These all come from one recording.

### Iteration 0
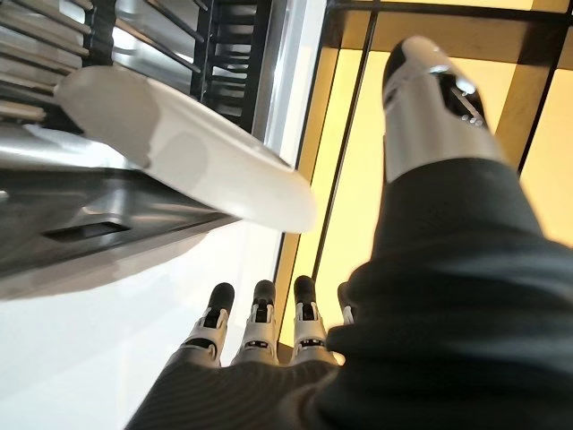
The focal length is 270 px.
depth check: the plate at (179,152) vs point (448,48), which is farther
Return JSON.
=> {"result": "point (448,48)"}
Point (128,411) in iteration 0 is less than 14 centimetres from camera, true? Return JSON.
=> {"result": false}
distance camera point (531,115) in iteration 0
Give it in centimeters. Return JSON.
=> {"result_cm": 33.4}

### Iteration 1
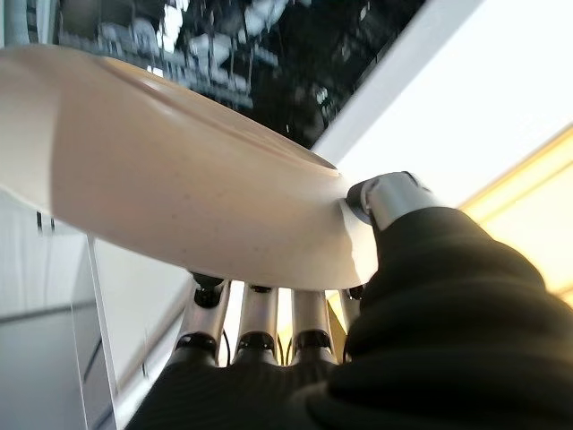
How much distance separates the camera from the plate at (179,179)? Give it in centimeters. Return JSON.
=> {"result_cm": 8.7}
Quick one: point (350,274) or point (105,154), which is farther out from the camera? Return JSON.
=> {"result": "point (350,274)"}
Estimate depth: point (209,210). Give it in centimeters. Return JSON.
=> {"result_cm": 8.9}
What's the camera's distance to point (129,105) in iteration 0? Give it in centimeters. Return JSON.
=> {"result_cm": 11.7}
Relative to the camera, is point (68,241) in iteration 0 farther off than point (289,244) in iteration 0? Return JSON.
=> {"result": false}
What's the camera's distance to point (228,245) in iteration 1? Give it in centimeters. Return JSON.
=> {"result_cm": 9.0}
